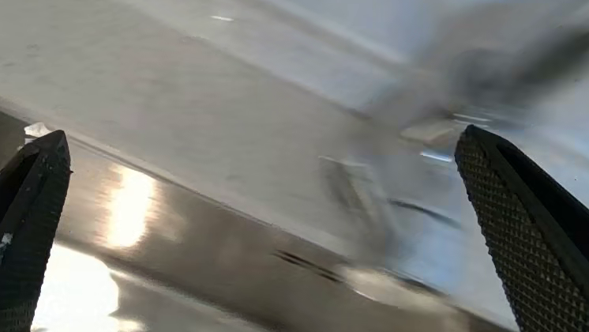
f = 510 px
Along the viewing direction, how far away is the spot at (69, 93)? 27.5 cm
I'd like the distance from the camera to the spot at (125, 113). 28.5 cm
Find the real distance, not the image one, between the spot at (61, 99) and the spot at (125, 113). 3.6 cm
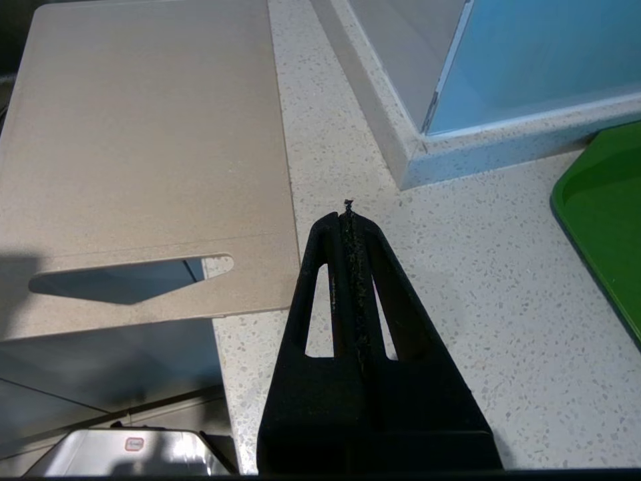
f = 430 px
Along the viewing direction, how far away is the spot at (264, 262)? 31.5 cm
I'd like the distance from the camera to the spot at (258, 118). 37.7 cm
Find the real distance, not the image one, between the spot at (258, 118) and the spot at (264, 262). 14.0 cm
